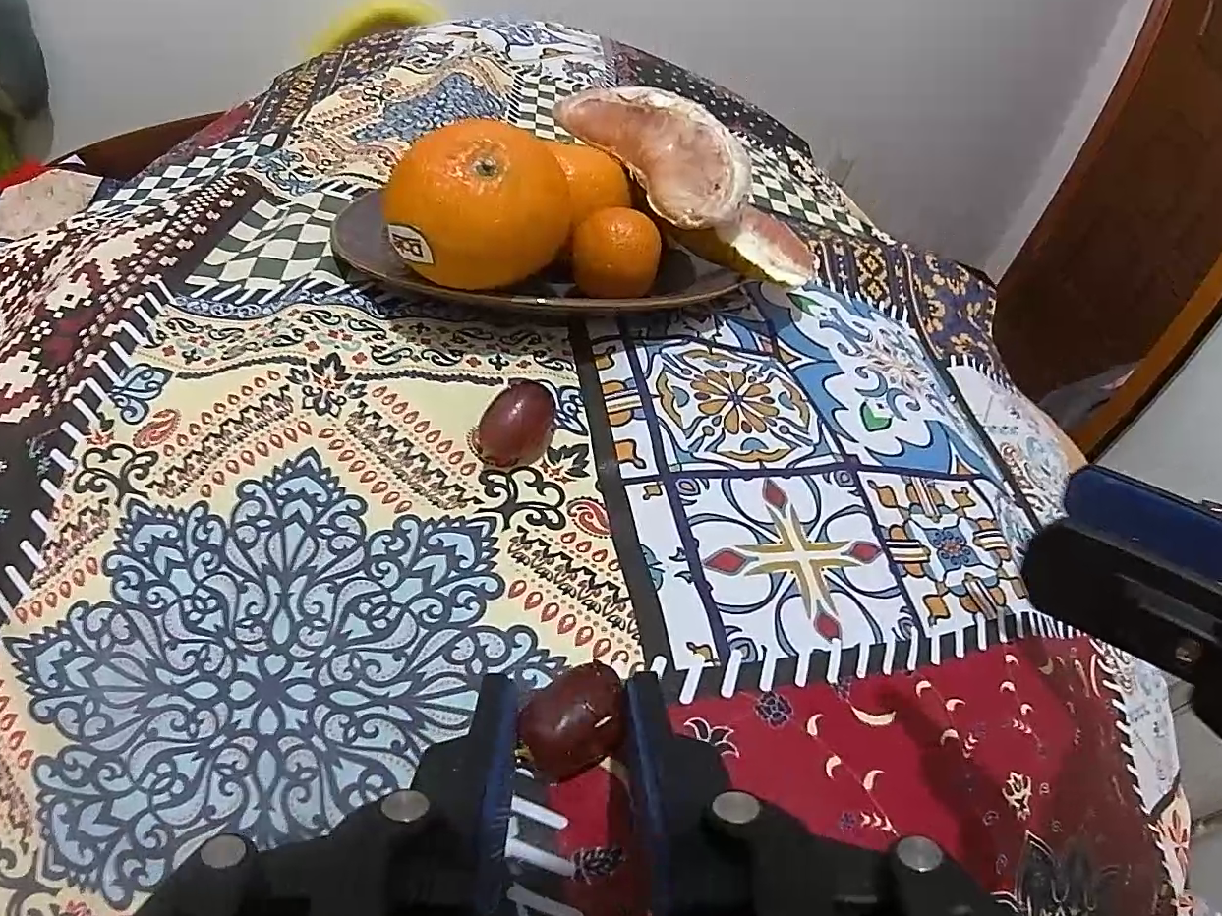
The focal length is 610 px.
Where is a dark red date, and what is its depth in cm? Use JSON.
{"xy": [570, 723], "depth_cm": 11.0}
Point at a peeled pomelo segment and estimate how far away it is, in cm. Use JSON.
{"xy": [679, 151], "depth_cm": 20.0}
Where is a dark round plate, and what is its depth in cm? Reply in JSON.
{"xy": [357, 254], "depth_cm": 20.5}
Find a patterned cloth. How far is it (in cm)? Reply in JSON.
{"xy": [155, 550], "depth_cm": 13.2}
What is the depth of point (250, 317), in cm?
19.4
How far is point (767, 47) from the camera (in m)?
1.07
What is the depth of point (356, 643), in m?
0.13
